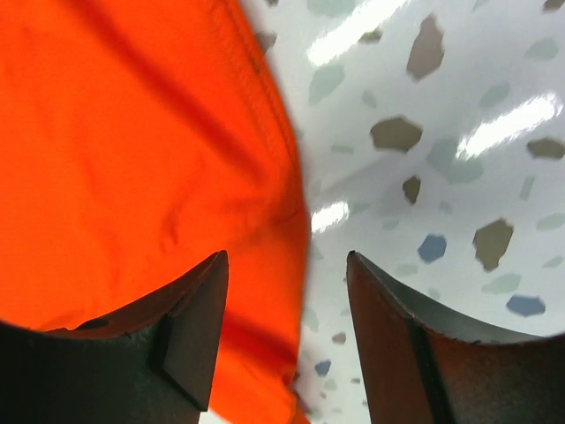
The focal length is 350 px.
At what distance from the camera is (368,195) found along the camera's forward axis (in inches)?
6.51

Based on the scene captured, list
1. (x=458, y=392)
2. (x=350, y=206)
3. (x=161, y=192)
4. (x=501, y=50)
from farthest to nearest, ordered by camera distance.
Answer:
(x=161, y=192) → (x=350, y=206) → (x=501, y=50) → (x=458, y=392)

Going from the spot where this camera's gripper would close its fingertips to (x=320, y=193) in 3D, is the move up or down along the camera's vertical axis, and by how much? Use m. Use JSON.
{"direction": "up", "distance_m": 0.030}

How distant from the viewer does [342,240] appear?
0.590 feet

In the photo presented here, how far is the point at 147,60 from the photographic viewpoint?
16.7cm

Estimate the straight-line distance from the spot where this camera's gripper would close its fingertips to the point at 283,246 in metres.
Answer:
0.036

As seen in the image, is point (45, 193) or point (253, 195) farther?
point (45, 193)

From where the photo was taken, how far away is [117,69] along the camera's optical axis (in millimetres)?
172

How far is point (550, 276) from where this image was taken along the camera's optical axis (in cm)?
15.4

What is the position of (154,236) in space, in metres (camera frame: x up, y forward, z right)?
(-0.011, 0.209, -0.081)

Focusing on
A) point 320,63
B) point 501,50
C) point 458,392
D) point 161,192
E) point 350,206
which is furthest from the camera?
point 161,192

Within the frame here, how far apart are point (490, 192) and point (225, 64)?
130mm

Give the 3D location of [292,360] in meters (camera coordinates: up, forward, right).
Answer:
(-0.090, 0.218, 0.002)

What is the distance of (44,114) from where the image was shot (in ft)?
0.642

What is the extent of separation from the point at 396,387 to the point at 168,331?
0.176 ft

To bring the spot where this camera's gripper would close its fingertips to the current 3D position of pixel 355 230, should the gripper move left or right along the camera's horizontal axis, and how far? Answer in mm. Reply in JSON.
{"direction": "right", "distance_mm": 34}

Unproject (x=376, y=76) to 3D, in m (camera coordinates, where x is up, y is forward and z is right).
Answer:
(0.058, 0.143, 0.036)

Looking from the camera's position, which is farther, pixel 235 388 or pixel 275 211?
pixel 235 388

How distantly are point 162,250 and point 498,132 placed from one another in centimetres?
18.6

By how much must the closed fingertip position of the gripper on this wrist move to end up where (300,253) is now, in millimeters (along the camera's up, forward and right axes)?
(-2, 36, 7)

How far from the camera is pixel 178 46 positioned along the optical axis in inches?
6.29

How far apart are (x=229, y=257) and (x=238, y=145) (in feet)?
0.217

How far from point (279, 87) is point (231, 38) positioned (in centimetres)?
2.9

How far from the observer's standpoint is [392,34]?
5.33 inches

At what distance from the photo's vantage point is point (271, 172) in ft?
0.561

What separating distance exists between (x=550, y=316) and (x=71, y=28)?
0.269m
